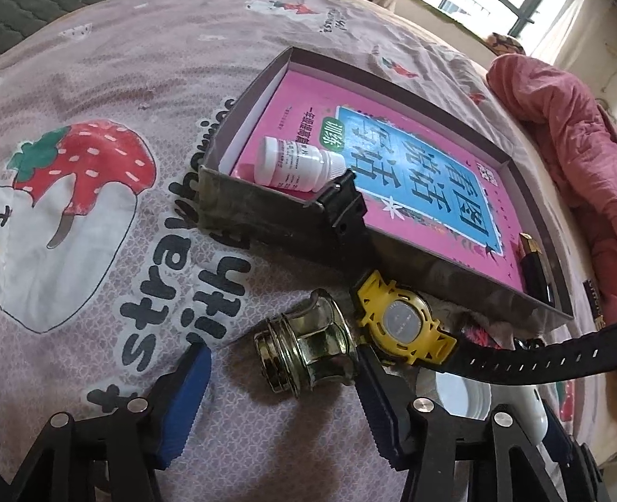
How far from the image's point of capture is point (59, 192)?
0.113 meters

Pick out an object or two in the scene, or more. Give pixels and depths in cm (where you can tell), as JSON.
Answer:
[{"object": "box", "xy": [270, 225], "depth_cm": 13.5}, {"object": "bed", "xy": [57, 73]}, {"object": "brass fitting", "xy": [312, 351], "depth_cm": 10.4}]

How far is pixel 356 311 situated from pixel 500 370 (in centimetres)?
7.9

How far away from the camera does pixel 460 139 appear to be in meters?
0.296

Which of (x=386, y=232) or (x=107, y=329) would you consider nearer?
(x=107, y=329)

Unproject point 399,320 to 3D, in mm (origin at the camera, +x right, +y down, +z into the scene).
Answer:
(49, 36, 145)

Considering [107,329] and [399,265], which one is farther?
[399,265]

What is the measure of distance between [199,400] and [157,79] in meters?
0.243

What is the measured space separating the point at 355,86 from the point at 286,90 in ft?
0.286

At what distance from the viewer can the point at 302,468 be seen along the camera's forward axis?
9.9 cm

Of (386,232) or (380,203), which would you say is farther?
(380,203)

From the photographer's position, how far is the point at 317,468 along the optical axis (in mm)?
100

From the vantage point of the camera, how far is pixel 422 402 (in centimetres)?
7.4

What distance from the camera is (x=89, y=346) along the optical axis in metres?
0.089

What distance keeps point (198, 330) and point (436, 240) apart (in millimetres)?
160

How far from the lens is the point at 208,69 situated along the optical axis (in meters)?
0.216

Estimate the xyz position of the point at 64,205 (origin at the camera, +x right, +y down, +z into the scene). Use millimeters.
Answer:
(-130, -28, 111)

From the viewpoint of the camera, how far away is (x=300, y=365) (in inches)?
3.97
